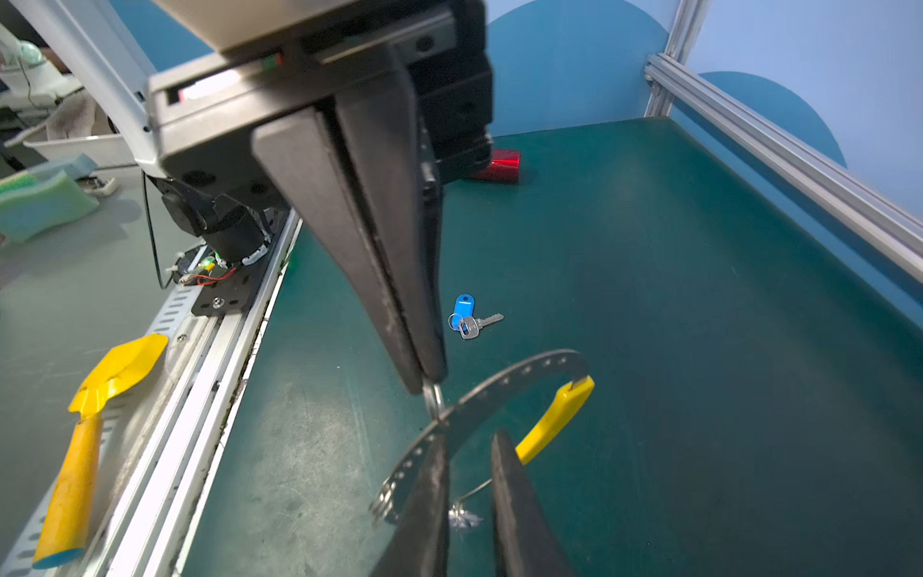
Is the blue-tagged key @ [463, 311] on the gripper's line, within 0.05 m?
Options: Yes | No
No
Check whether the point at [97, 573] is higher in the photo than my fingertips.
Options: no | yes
no
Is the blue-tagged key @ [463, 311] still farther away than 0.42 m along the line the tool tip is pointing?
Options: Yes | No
No
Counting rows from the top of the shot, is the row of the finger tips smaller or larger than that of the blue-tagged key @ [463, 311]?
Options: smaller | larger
larger
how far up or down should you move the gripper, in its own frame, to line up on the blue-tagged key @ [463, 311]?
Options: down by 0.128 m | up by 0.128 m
down by 0.128 m
